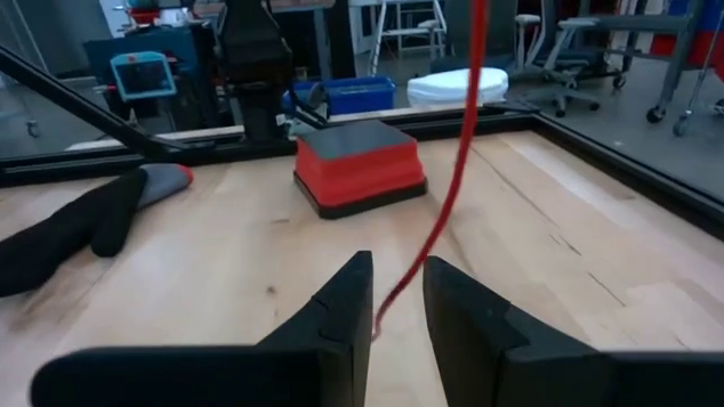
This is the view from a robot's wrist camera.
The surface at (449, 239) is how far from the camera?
290 mm
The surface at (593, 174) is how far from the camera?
367 mm
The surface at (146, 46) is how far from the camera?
1951 mm
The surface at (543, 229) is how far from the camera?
290 mm
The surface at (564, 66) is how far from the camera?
3016 mm
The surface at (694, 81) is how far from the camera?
2552 mm
